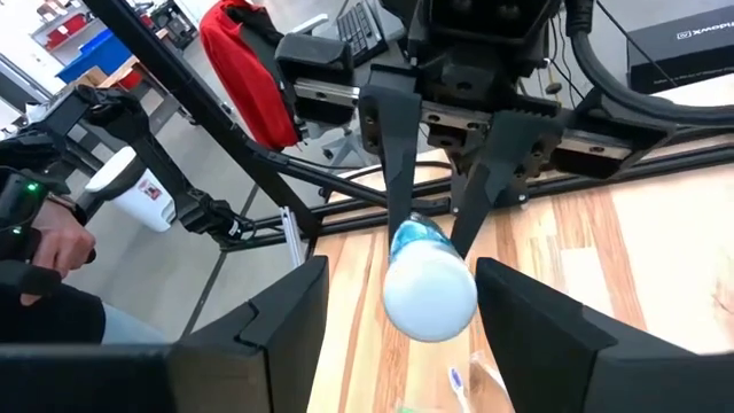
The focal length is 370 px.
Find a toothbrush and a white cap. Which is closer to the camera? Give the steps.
Toothbrush: pixel (454, 378), depth ≈ 48.4 cm
White cap: pixel (429, 293), depth ≈ 8.5 cm
Depths: 8.5 < 48.4
Closer to the camera: white cap
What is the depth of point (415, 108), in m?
0.165
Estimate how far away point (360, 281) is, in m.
0.663
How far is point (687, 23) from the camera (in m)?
1.564
